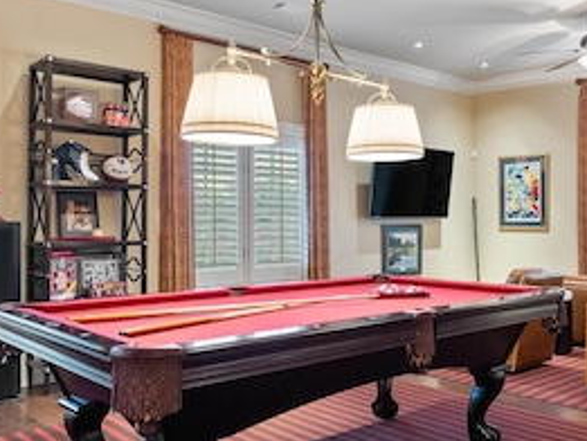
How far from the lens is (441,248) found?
341 inches

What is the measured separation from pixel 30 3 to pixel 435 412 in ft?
14.3

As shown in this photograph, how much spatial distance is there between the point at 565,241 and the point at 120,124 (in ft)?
18.2

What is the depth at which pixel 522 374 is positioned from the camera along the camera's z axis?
545 centimetres

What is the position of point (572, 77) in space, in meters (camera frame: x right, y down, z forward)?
(3.40, -1.74, 7.96)

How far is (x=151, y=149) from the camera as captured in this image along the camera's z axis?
582cm

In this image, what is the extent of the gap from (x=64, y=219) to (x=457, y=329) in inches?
136

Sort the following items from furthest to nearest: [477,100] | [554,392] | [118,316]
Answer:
1. [477,100]
2. [554,392]
3. [118,316]

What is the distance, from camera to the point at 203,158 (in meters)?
6.20

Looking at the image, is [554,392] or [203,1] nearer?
[554,392]

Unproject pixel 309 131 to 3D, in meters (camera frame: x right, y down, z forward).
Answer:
(0.17, -0.95, 7.05)

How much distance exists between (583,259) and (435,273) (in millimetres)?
1811

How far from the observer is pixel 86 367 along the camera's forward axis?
93.1 inches

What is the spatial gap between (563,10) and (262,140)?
420 cm

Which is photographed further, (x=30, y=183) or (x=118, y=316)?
(x=30, y=183)

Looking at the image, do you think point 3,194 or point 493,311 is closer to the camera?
point 493,311

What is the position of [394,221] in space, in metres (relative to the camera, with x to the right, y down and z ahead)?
(1.25, 0.02, 8.11)

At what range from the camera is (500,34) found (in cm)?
678

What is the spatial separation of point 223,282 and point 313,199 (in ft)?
4.44

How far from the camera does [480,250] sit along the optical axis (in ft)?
29.6

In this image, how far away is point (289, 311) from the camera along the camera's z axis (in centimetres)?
328

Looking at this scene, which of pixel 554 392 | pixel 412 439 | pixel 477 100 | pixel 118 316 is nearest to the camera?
pixel 118 316

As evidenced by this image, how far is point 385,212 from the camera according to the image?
25.6 feet
